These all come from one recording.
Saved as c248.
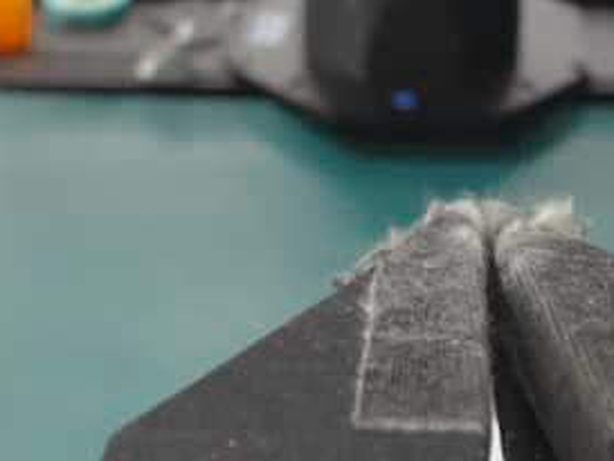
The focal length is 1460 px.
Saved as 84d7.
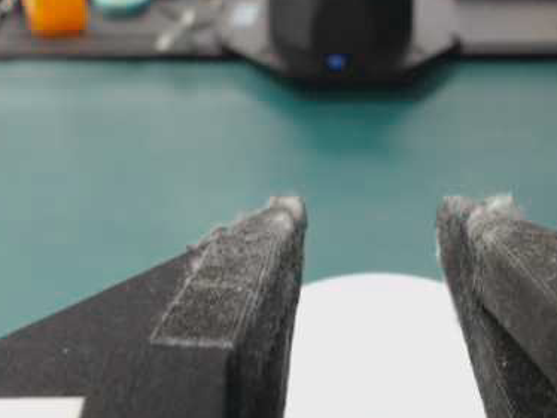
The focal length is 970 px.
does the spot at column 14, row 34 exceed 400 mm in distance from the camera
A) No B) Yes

B

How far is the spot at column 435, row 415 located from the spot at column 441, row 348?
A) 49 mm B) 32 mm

B

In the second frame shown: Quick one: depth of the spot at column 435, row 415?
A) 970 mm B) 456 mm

B

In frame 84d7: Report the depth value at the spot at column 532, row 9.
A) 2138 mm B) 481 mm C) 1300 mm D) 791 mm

D

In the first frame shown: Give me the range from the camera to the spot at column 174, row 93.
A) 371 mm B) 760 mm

B

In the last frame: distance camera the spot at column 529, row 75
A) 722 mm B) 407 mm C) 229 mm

A

